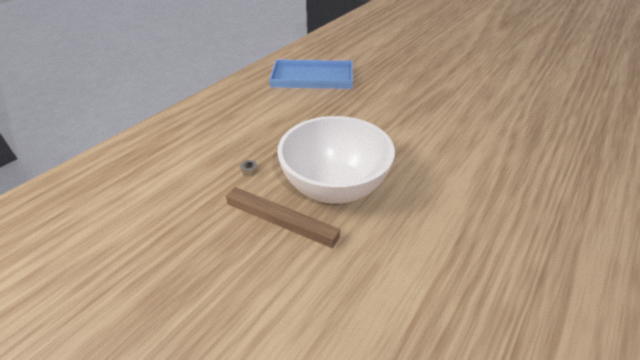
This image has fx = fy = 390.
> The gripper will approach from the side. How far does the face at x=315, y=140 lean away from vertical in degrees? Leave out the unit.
26
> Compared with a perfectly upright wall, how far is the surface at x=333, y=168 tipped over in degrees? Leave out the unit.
90
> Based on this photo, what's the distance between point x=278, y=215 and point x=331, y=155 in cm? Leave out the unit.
8
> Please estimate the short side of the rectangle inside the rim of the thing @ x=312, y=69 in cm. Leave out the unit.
5
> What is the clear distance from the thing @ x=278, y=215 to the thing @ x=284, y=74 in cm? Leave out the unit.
17
